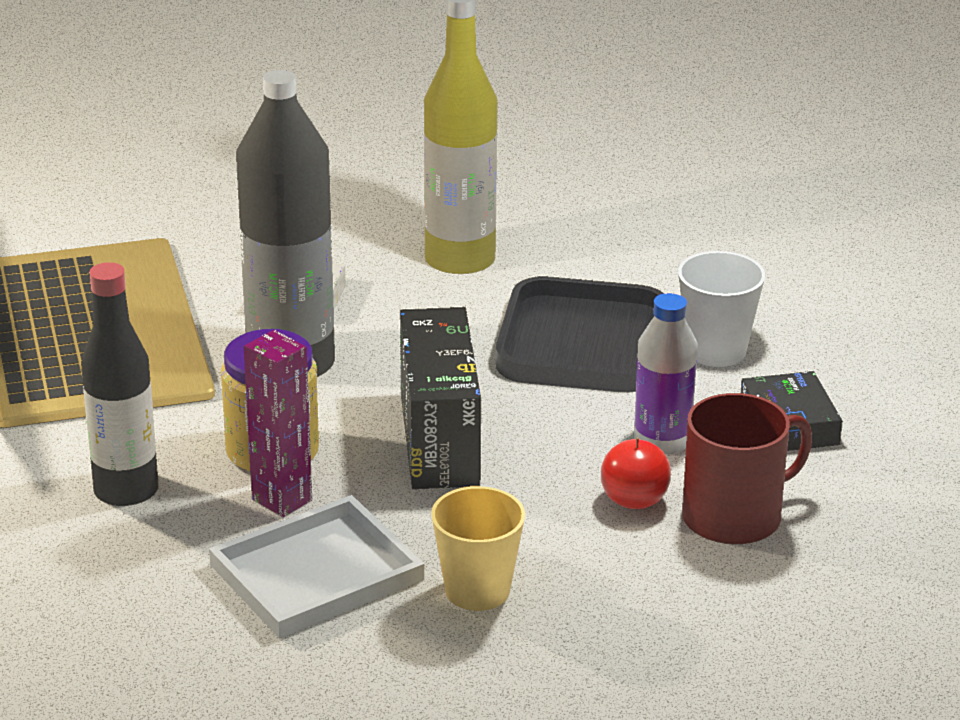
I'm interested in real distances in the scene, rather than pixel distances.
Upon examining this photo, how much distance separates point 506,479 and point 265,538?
24.1cm

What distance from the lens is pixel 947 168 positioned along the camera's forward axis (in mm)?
2774

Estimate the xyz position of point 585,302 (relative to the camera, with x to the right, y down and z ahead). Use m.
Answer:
(0.109, -0.060, 2.514)

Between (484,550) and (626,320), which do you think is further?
(626,320)

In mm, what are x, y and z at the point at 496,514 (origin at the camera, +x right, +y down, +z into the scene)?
(14, 134, 2105)

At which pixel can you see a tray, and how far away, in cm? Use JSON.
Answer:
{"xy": [574, 333], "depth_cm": 246.3}

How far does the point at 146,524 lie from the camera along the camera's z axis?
2190 mm

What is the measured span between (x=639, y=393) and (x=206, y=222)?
61.8cm

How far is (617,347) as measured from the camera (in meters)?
2.44

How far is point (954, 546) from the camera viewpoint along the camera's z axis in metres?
2.17

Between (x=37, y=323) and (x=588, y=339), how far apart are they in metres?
0.56

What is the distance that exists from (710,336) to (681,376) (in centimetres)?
15.9

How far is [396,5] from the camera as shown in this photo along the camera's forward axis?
313.9cm

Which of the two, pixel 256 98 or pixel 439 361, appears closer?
pixel 439 361

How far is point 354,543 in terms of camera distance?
2163 mm

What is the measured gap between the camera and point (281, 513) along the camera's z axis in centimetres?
219.8

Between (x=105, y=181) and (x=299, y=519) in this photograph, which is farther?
(x=105, y=181)

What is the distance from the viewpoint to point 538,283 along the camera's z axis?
2.52 meters
